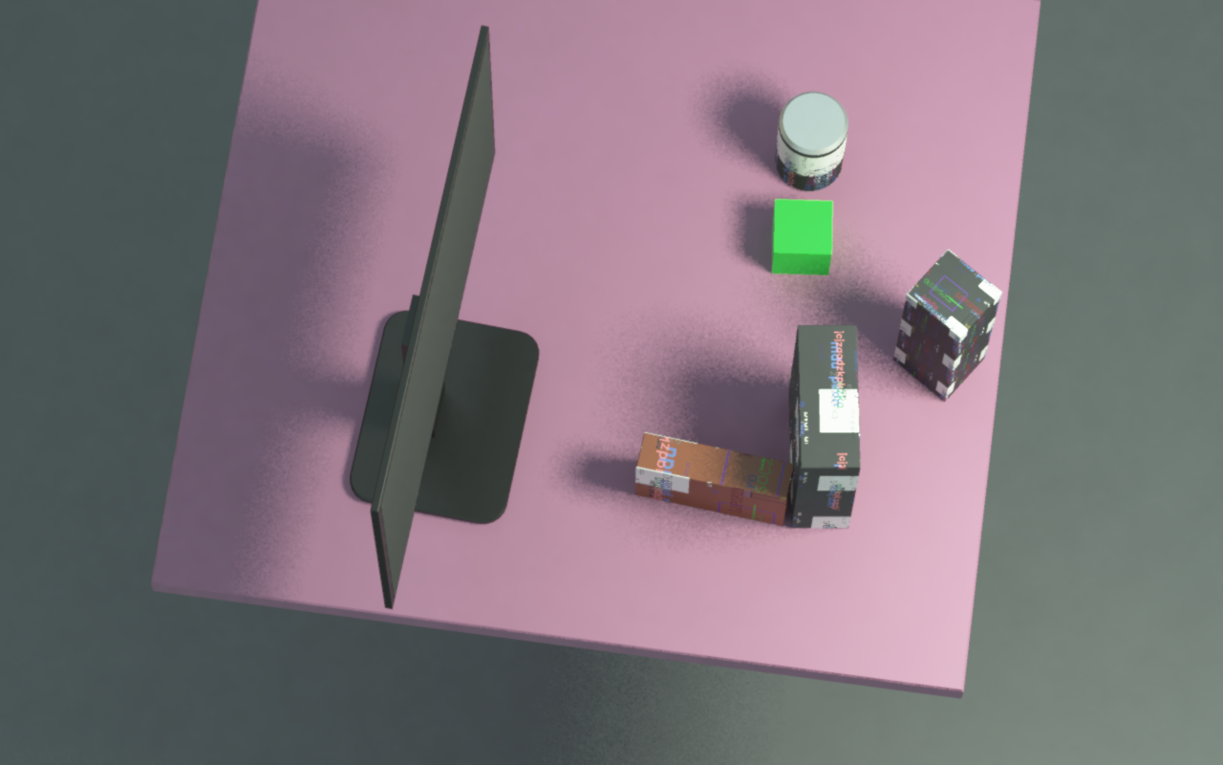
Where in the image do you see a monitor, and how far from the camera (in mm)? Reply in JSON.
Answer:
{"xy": [445, 372], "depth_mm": 4324}

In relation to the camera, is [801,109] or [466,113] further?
[801,109]

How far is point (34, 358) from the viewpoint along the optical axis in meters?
5.321

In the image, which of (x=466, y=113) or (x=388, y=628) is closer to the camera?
(x=466, y=113)

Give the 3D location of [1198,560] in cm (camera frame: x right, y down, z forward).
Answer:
(73.8, 22.4, 523.8)

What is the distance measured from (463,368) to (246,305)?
24.8cm

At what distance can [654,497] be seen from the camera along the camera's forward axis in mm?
4413

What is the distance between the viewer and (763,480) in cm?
432.9

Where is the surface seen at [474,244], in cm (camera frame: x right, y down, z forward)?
(-14.4, -14.5, 437.1)

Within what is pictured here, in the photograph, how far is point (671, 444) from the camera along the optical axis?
4.342m

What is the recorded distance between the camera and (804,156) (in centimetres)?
444.7

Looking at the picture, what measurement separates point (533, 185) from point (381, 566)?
605 mm

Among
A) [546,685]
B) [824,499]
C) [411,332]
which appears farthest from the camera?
[546,685]

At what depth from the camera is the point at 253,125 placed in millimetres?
4562

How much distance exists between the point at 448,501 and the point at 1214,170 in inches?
57.14

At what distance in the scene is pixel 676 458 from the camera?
4.337m

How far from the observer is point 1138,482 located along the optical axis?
17.301ft

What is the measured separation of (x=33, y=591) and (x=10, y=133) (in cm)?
62.6

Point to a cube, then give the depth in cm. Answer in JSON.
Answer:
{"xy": [802, 237], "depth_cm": 445.5}
